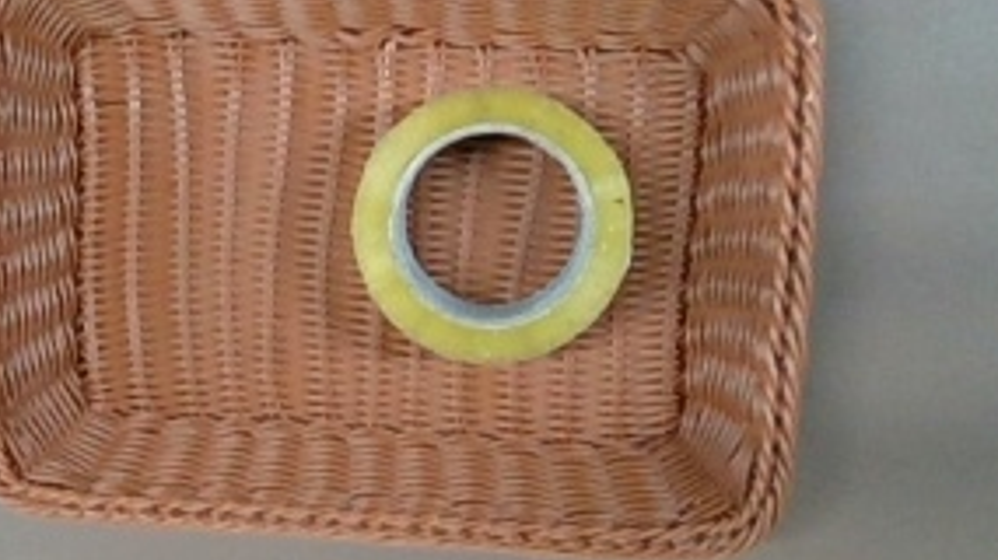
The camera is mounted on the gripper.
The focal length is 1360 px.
<question>Please work out how wide the tape is.</question>
<answer>Edge to edge, the tape spans 11 centimeters.</answer>
<question>Need depth of the tape from the camera.</question>
<answer>The estimated depth of the tape from the camera is 56 centimeters.</answer>
<question>How far is the tape located at <456, 330> from the wicker basket located at <176, 351>?</question>
<answer>In the real scene, the tape located at <456, 330> and the wicker basket located at <176, 351> are separated by 14 centimeters, point to point.</answer>
